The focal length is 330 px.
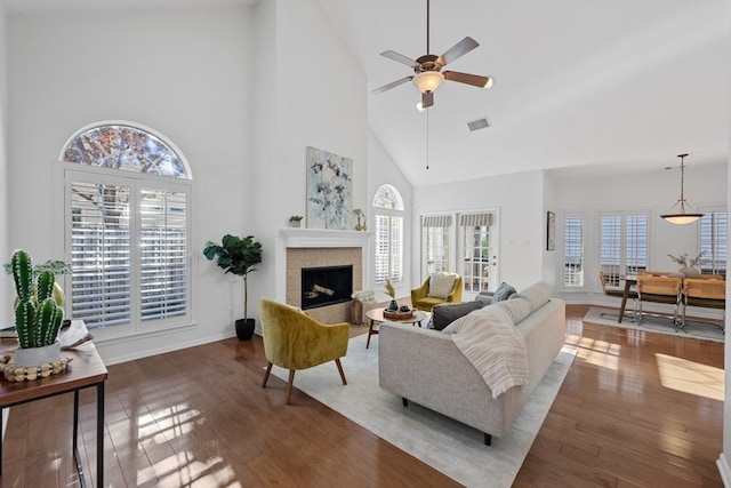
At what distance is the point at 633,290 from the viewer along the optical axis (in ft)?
19.4

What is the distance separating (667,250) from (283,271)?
24.5 ft

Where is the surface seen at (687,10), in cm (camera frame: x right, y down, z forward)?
(352, -255, 358)

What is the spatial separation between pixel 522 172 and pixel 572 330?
3193 mm

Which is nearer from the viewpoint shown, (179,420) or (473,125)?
(179,420)

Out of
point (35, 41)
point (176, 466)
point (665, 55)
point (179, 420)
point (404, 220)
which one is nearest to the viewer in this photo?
point (176, 466)

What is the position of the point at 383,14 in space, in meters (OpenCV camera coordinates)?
(0.26, -3.32, 4.73)

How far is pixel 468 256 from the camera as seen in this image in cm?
755

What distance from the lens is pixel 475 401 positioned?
223cm

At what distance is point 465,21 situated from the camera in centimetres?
440

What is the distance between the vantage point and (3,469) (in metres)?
2.03

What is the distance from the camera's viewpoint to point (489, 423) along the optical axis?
2.19 metres

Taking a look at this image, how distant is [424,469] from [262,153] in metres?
4.37

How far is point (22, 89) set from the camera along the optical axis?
321cm

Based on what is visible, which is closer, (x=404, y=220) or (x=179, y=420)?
(x=179, y=420)

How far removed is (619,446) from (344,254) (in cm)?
417

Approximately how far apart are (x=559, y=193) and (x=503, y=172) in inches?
70.2

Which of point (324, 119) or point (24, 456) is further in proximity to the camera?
point (324, 119)

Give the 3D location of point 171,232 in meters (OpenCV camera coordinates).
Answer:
(-2.52, -0.15, 4.25)

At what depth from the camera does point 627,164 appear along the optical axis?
5.98 meters

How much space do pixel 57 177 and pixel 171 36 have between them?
2247mm

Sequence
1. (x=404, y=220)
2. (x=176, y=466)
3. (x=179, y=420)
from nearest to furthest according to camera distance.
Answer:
(x=176, y=466)
(x=179, y=420)
(x=404, y=220)

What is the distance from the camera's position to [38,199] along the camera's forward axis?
3.30m
